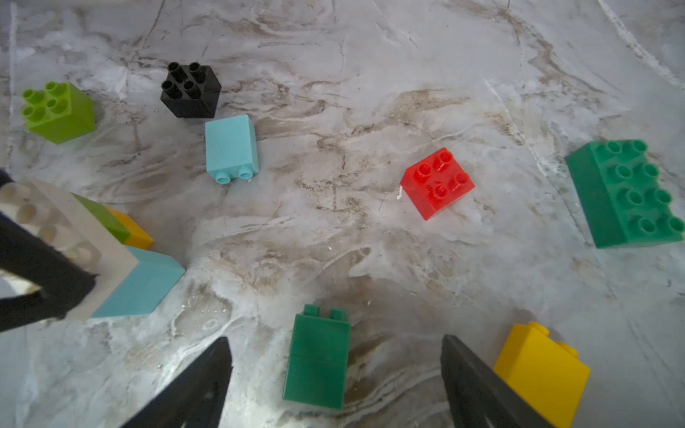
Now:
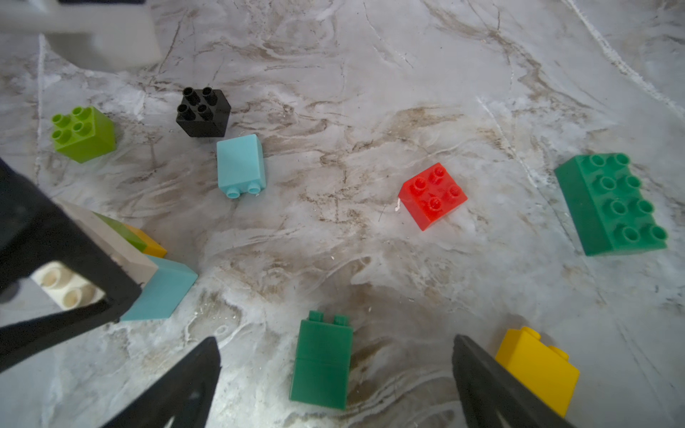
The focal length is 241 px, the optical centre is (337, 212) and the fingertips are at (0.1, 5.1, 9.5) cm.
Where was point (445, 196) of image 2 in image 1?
[451, 184]
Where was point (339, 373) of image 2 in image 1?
[335, 370]
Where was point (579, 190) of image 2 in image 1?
[592, 179]
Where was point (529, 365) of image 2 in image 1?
[537, 362]
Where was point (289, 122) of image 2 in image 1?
[284, 103]
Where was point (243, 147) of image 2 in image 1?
[234, 128]
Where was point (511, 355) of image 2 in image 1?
[519, 351]
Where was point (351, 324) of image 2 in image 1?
[349, 319]
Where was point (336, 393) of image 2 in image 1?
[332, 392]
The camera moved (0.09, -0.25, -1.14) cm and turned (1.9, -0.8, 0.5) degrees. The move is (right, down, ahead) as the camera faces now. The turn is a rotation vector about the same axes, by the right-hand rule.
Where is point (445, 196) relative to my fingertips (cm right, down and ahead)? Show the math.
Same point in image 1: (451, 184)
Lens distortion: small
With the camera's turn undone = (451, 184) rotated by (-1.9, 0.8, -0.5) degrees = (455, 191)
Disparity in x = 455 - 445 = 10 px
Pixels from centre = 455 - 337 = 118 px
Depth = (focal length * move right - pixels from centre * move ahead) / disparity = (241 * 0.09 - 118 * (-1.14)) / 10 = (21.69 - (-134.52)) / 10 = 156.21 / 10 = 15.6 cm
Right of the camera = (x - centre x) * depth / focal length = (445 - 337) * 15.6 / 241 = 7.0 cm
Down from the camera = (y - centre y) * depth / focal length = (196 - 212) * 15.6 / 241 = -1.0 cm
From the fingertips = (right, down, depth) - fingertips = (7.0, -1.0, 15.6) - (0.1, 5.1, 9.5) = (6.9, -6.1, 6.1) cm
Between the fingers? no
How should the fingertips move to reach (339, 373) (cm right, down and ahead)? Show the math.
Same point in image 1: (335, 370)
Lens distortion: small
With the camera's turn undone = (335, 370) rotated by (-1.9, 0.8, -0.5) degrees = (340, 382)
Disparity in y = 382 - 373 = 9 px, too small to triangulate
Depth ~ 13.4 cm
Right of the camera ~ 0.1 cm
Down from the camera ~ 8.3 cm
From the fingertips = (right, down, depth) - fingertips = (0.1, 8.3, 13.4) - (0.1, 5.1, 9.5) = (0.0, 3.2, 3.9) cm
Between the fingers? no
